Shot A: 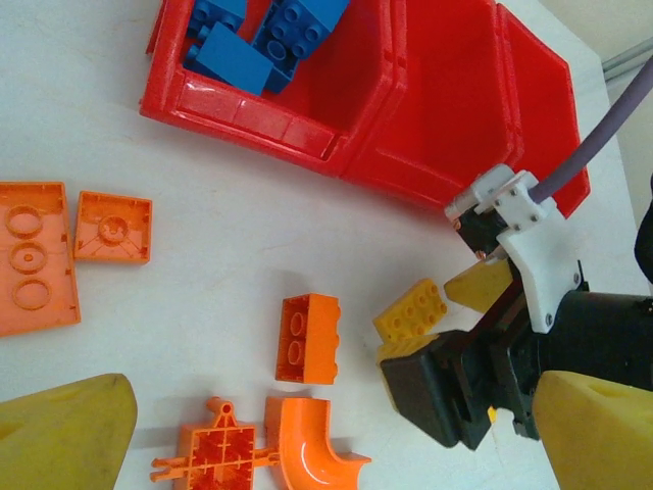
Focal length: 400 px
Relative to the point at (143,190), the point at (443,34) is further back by 0.134 m.
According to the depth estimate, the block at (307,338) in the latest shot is 0.214 m from the camera.
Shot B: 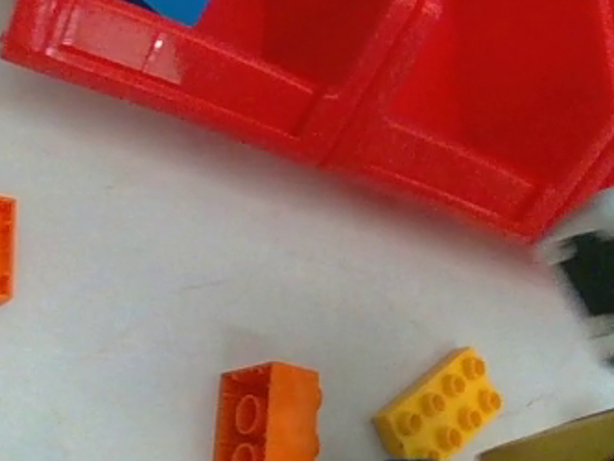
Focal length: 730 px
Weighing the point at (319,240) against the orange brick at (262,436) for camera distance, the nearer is the orange brick at (262,436).
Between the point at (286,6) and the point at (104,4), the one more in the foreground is the point at (104,4).
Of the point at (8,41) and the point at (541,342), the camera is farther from the point at (541,342).
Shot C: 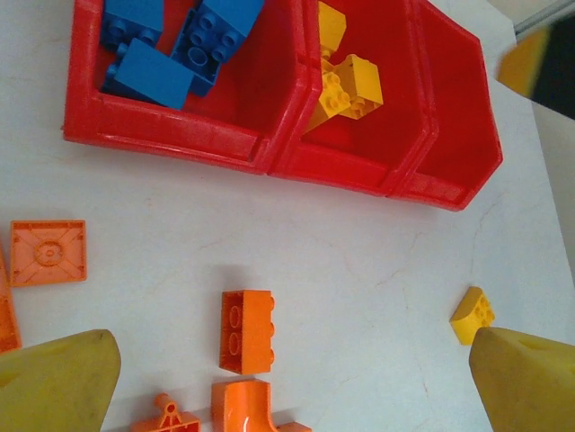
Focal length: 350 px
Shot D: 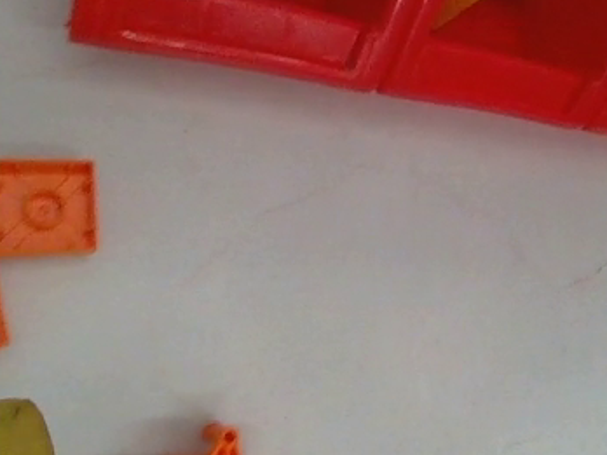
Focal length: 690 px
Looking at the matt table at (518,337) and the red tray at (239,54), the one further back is the matt table.
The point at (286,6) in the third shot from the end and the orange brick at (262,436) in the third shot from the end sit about 0.172 m from each other.
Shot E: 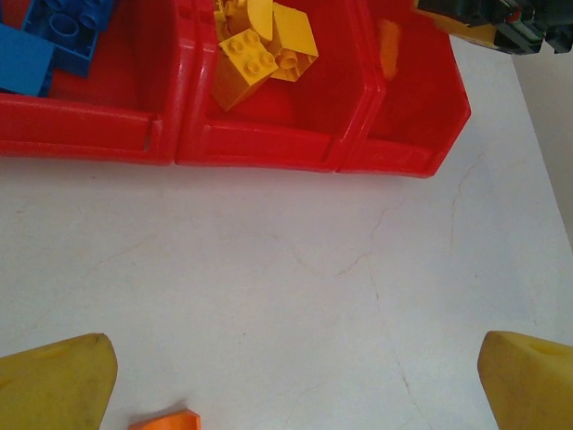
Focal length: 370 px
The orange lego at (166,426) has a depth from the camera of 0.184 m.
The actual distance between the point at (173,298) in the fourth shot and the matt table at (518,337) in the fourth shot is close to 0.165 m.
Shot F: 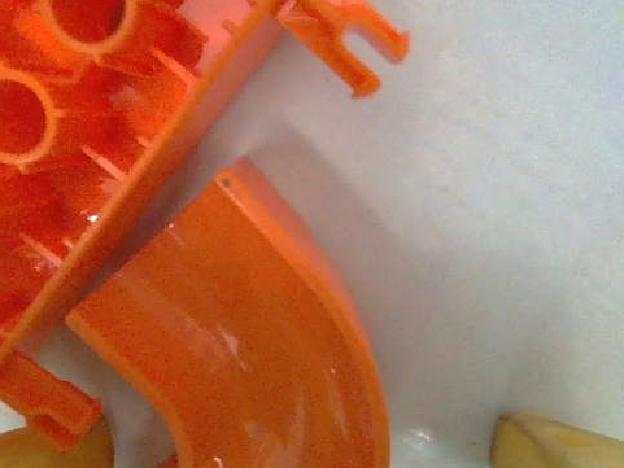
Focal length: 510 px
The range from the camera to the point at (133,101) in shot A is 0.219 m.
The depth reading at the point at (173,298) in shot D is 0.261 m.
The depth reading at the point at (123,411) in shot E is 0.186 m.
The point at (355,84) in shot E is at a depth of 0.241 m.
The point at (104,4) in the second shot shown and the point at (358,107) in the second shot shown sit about 0.096 m from each other.
